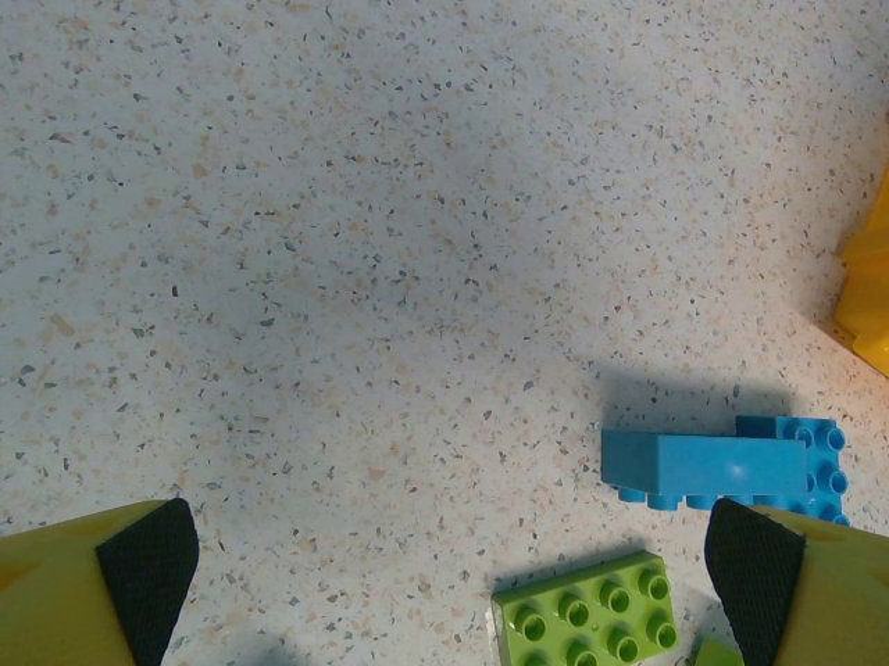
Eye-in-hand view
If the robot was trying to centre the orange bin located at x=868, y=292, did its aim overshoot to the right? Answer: no
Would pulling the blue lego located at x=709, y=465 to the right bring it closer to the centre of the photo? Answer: no
